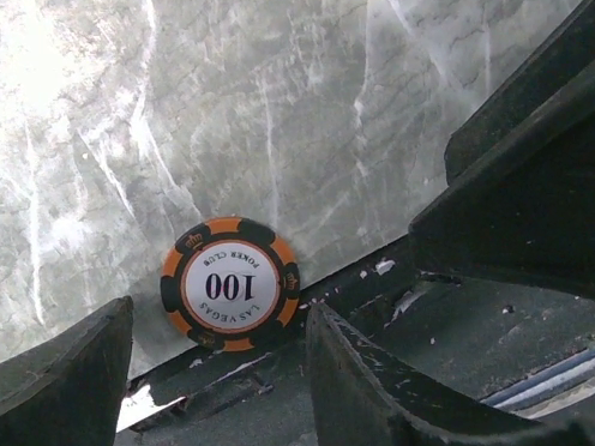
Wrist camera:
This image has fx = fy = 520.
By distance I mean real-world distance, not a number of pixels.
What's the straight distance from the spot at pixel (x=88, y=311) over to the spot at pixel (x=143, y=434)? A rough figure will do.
5 cm

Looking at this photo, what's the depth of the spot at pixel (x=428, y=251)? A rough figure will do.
11 cm

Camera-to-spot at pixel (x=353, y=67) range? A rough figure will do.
14 cm

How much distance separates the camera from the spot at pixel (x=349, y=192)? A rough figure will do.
15 cm

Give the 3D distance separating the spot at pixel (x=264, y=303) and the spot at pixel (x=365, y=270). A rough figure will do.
3 cm

